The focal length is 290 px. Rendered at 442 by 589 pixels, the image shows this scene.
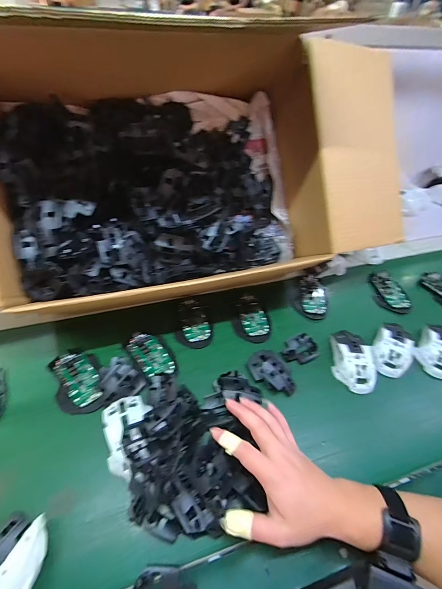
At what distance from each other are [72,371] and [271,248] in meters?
0.426

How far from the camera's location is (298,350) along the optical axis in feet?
1.736

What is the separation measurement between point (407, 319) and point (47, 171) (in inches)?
27.54

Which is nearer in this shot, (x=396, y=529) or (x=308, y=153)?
(x=396, y=529)

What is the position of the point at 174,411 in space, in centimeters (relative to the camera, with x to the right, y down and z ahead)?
(-6.6, 16.7, 40.8)

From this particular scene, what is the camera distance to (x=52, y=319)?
58.8 centimetres

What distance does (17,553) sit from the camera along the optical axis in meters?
0.283

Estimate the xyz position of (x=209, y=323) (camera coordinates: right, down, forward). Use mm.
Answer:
(-22, 54, 546)

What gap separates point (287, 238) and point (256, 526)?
470mm

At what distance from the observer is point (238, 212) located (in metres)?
0.588

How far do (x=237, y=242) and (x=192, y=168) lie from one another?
157mm

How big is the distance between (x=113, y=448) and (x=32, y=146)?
0.460m

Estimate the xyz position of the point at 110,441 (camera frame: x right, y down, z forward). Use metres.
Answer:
(-0.144, 0.191, 0.374)

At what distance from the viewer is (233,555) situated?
0.334 meters

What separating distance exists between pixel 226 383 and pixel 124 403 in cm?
15.5

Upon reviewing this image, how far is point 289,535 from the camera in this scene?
298 mm

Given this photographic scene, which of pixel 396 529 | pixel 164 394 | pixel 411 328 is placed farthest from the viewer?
pixel 411 328

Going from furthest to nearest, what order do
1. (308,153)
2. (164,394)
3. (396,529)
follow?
(308,153) > (164,394) > (396,529)

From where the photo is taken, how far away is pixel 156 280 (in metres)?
0.506

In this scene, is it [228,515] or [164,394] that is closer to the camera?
[228,515]

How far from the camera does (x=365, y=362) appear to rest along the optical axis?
1.570 feet

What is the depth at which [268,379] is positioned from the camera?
46.0cm

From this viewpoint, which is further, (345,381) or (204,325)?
(204,325)
